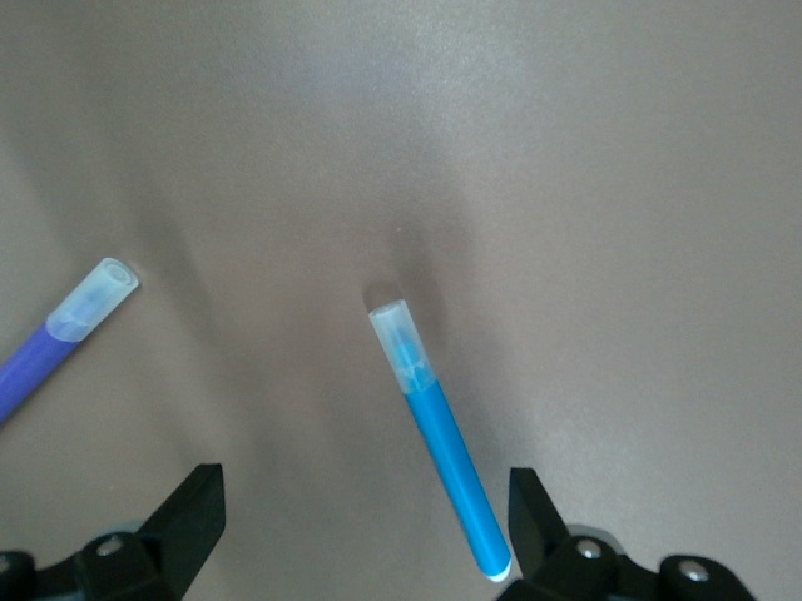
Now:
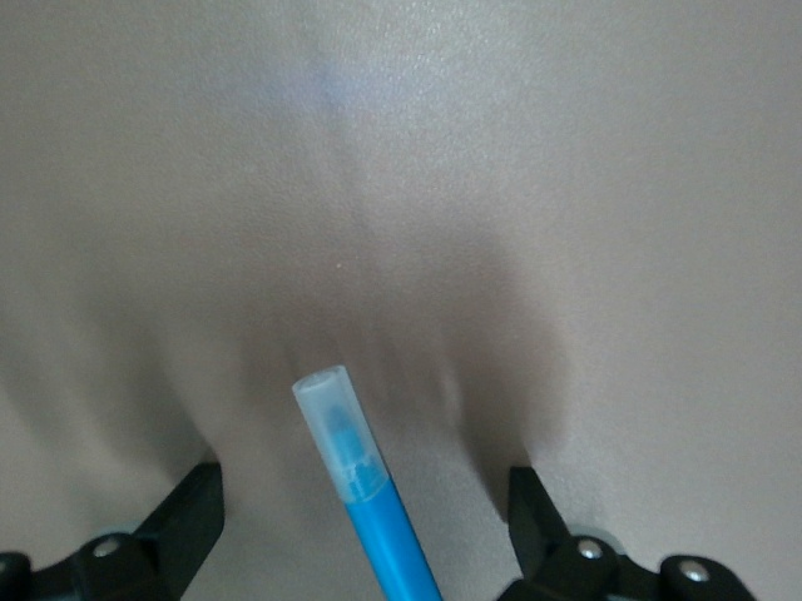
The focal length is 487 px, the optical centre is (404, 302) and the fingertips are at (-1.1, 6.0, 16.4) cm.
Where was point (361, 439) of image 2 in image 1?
[417, 350]
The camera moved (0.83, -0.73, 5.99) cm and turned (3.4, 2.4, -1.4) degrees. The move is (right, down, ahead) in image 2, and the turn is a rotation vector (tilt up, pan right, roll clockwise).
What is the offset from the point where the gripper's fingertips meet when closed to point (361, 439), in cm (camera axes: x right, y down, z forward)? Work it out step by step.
Match in image 1: (417, 350)
Lens distortion: small
Without the rotation = (417, 350) rotated by (-3.4, -2.4, 1.4) degrees = (395, 379)
Parallax in y = 379 − 439 = -60 px
Pixels from centre = 379 − 302 = 77 px
Depth = (focal length × move down − pixels from centre × move ahead) ÷ parallax = (487 × (-0.73) − 77 × 5.99) ÷ (-60) = (-355.51 − 461.23) ÷ (-60) = -816.74 ÷ (-60) = 13.6 cm
Right of the camera = (x − centre x) × depth ÷ focal length = (361 − 404) × 13.6 ÷ 487 = -1.2 cm
Down from the camera = (y − centre y) × depth ÷ focal length = (439 − 302) × 13.6 ÷ 487 = 3.8 cm
Offset = (right, down, depth) − fingertips = (-1.2, 3.8, 13.6) − (-1.1, 6.0, 16.4) = (-0.1, -2.2, -2.8) cm
Between the fingers? no
